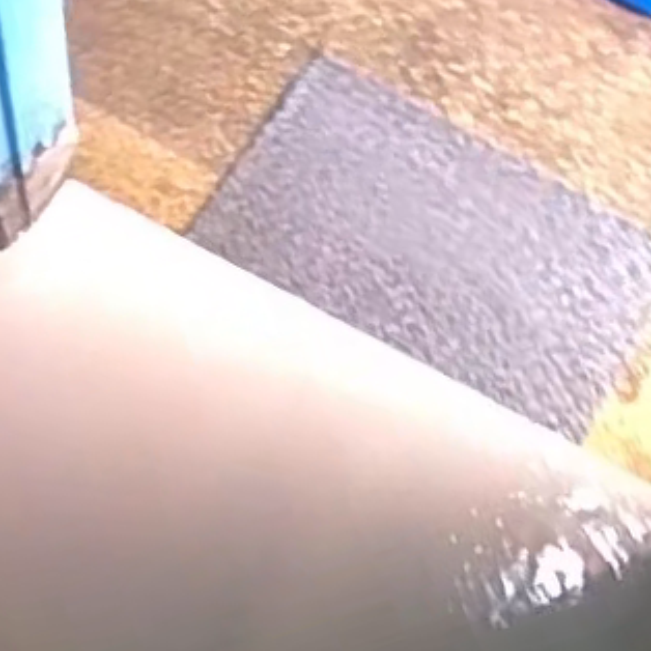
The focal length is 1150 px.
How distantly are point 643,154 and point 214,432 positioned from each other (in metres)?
0.782

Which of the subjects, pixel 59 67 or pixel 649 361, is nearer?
pixel 59 67

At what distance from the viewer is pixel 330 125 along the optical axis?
1689 mm

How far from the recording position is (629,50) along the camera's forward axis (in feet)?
5.947

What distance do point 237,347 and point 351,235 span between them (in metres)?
0.302

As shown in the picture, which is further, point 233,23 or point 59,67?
point 233,23

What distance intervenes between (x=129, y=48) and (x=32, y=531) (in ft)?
2.418

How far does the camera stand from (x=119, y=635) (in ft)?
4.311

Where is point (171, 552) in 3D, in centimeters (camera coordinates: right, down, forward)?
(-18.4, 27.1, 135.9)

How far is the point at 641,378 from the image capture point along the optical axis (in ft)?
5.331

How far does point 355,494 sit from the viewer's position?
136.0 centimetres

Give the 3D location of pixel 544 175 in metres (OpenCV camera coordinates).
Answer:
(0.307, -0.213, 1.712)

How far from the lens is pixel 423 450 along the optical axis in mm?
1357

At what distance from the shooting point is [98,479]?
4.533 ft

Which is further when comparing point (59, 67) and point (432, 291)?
point (432, 291)

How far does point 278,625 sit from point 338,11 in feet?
3.057

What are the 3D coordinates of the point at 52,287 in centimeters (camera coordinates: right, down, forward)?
(-33.3, -4.7, 138.3)

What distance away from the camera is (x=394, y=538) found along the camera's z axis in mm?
1335

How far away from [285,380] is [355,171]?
404 millimetres

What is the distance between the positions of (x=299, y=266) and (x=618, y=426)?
1.552 ft

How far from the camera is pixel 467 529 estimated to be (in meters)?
1.321
